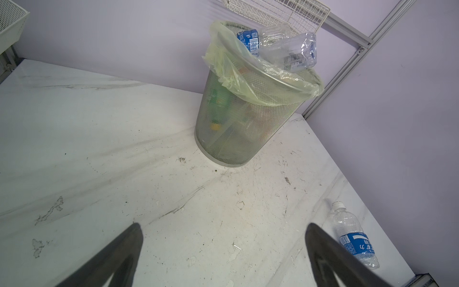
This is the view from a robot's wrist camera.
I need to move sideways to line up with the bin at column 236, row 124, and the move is three centimetres right.
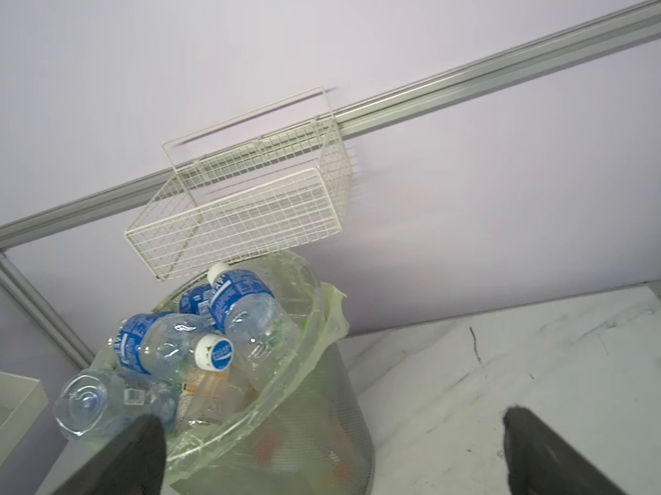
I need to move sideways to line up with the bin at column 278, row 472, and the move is four centimetres left.
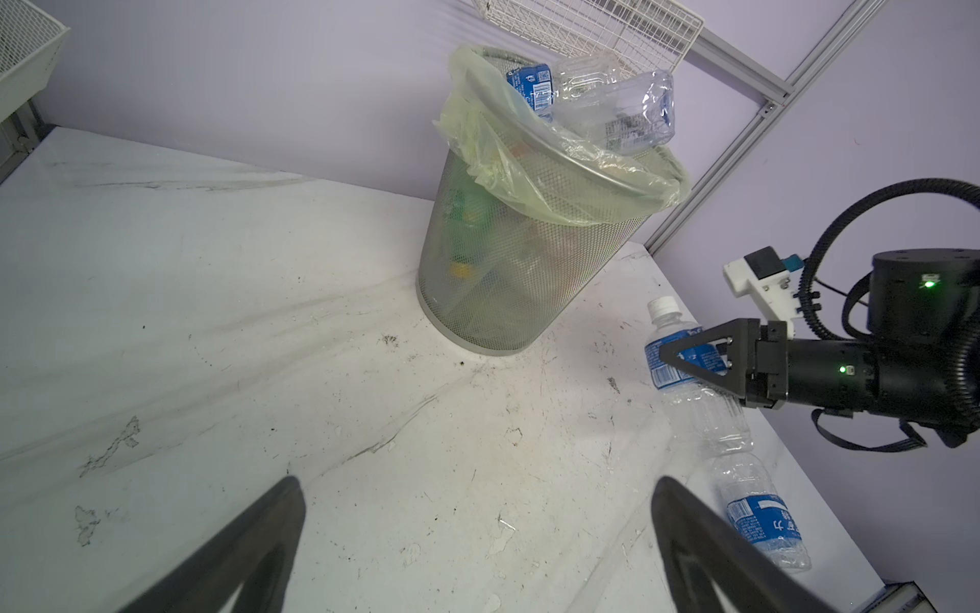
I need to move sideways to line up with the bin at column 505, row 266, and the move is three centimetres right.
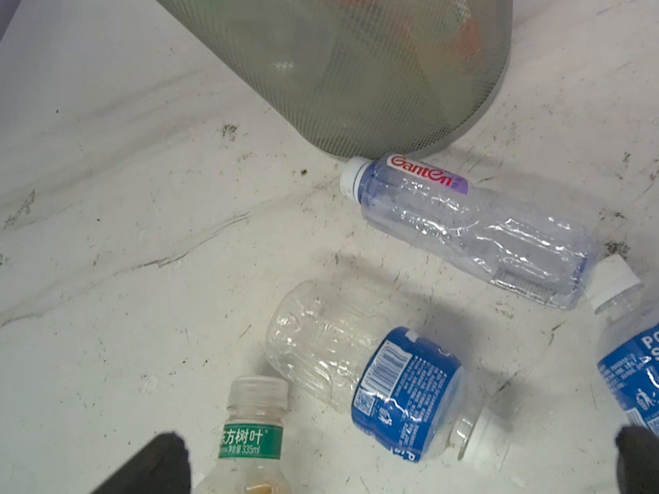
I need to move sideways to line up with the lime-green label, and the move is ten centimetres left.
